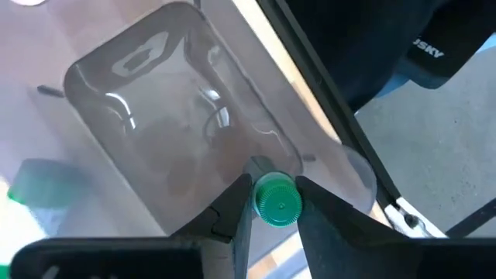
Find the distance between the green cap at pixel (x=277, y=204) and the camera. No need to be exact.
9 cm, roughly.
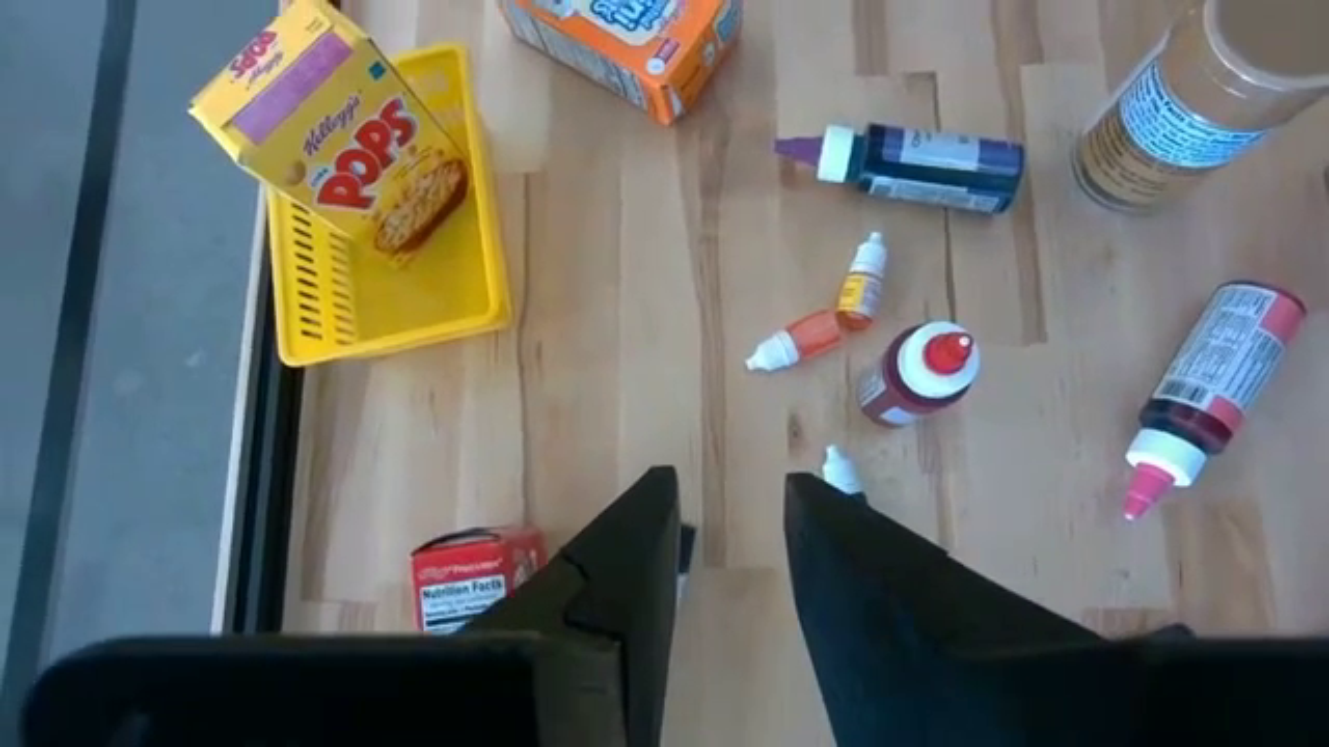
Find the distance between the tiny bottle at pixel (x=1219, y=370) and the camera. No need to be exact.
29 cm, roughly.
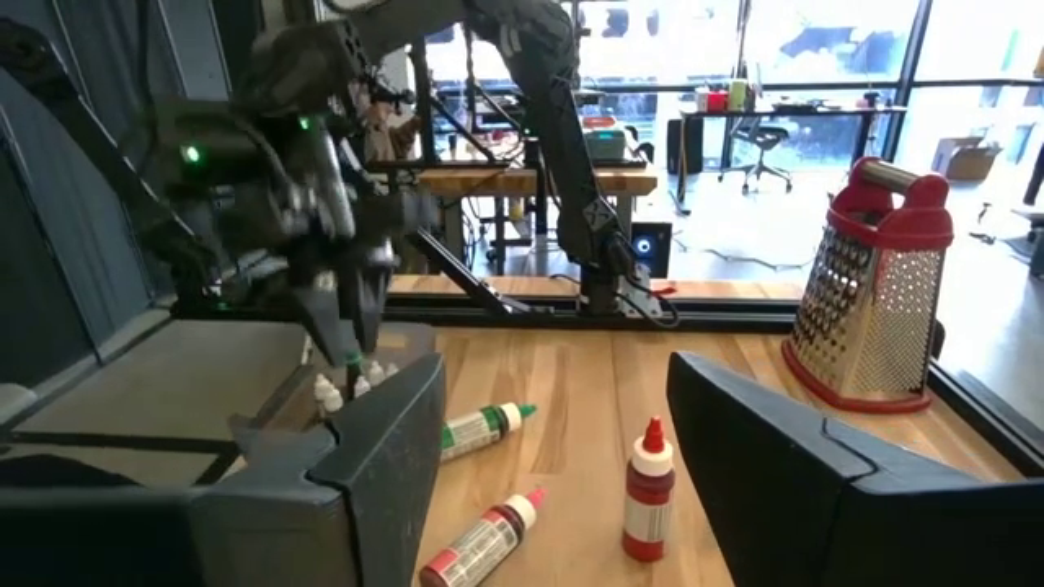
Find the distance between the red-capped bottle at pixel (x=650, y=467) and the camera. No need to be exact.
37 cm, roughly.
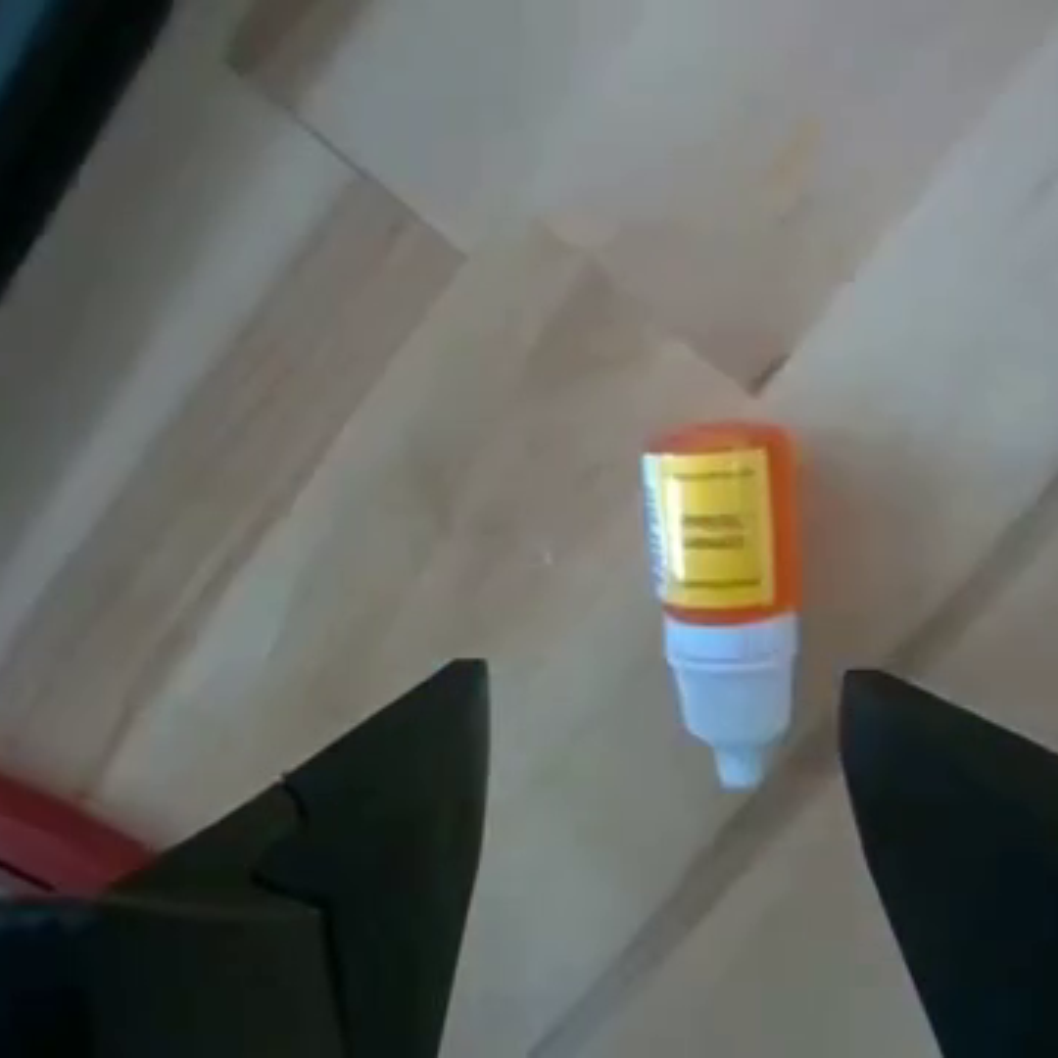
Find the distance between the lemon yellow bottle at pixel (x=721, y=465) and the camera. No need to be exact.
12 cm, roughly.
